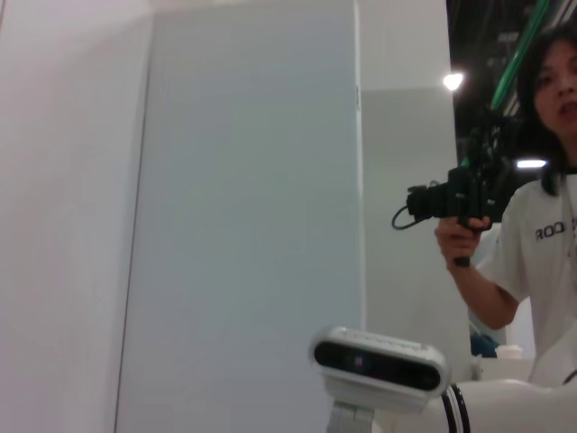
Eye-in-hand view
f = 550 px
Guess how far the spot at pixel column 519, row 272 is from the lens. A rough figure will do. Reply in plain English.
Roughly 44 in.
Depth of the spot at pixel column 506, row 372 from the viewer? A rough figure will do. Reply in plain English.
The spot at pixel column 506, row 372 sits about 63 in away.
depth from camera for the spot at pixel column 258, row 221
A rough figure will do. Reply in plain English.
Estimated at 34 in.
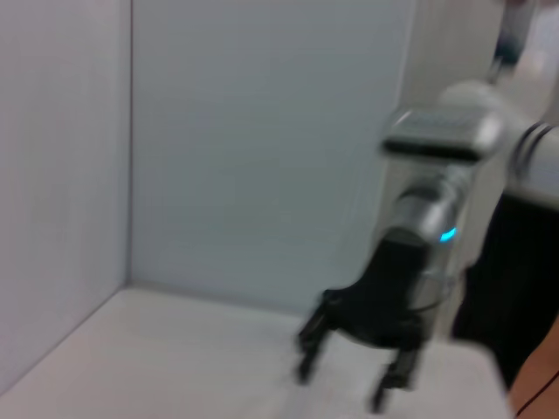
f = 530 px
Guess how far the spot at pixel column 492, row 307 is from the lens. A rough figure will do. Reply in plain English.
Roughly 46 in.
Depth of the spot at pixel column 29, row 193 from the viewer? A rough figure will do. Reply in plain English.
The spot at pixel column 29, row 193 sits about 22 in away.
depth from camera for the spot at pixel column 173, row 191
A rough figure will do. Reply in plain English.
Estimated at 32 in.
